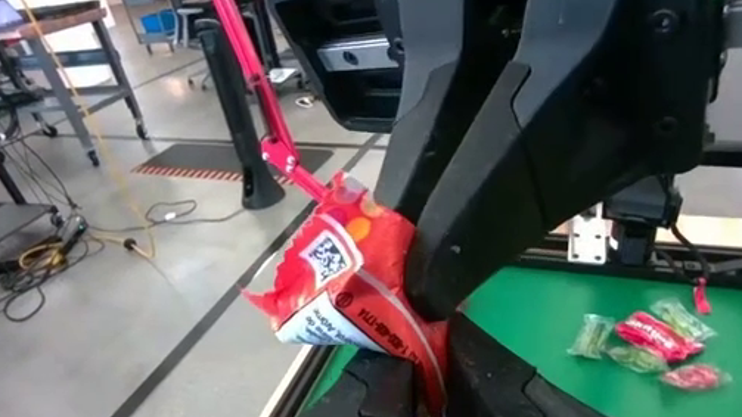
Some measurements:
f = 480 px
the orange-red wrapped candy at [335, 282] from fingertips, gripper axes: left by 2 centimeters; up by 2 centimeters; back by 2 centimeters
